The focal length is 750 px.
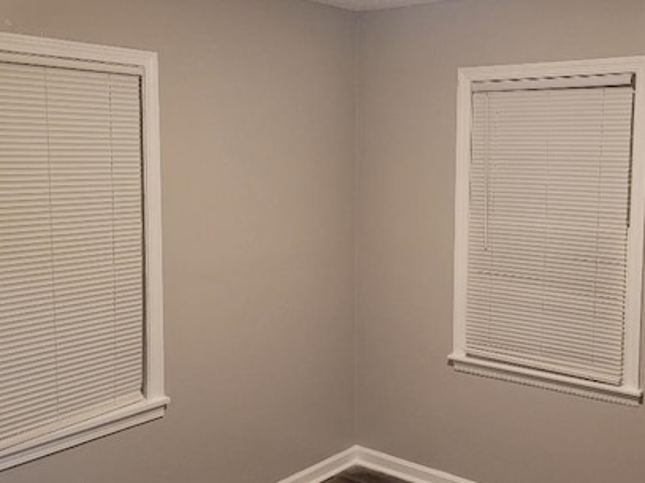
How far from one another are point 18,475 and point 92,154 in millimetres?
1197

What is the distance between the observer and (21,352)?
9.16 feet

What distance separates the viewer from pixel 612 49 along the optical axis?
310 cm

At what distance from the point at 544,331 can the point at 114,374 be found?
189cm

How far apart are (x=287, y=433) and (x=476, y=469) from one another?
970mm

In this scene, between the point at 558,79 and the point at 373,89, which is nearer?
the point at 558,79

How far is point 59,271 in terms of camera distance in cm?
288

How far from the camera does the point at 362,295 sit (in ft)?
13.5

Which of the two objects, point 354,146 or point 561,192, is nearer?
point 561,192

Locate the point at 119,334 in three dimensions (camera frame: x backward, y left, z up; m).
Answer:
(-3.11, 0.80, -0.37)

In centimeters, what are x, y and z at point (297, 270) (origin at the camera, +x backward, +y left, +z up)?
(-381, 12, -14)

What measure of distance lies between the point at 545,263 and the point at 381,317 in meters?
1.01

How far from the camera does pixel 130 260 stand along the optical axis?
3.12 metres

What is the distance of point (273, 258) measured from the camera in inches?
145

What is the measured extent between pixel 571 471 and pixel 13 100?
2.78 meters

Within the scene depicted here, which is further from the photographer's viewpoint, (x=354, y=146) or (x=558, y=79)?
(x=354, y=146)

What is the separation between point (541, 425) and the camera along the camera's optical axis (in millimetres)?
3486

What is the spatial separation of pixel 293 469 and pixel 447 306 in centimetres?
116

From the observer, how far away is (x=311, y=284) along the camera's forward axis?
3.90 meters

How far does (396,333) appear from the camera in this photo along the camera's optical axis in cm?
399

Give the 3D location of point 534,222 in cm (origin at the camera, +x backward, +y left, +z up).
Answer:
(-341, -98, 9)
